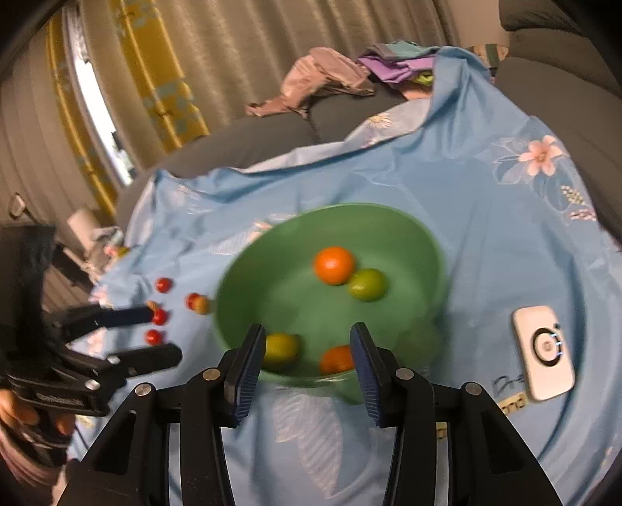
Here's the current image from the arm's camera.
Q1. What's the z-distance of the spot at pixel (303,143) from the camera in cm?
A1. The depth is 58.2cm.

Q2. Is a yellow-green fruit visible? True or false?
A2. true

Q3. Point to the green bowl.
A3. (272,280)

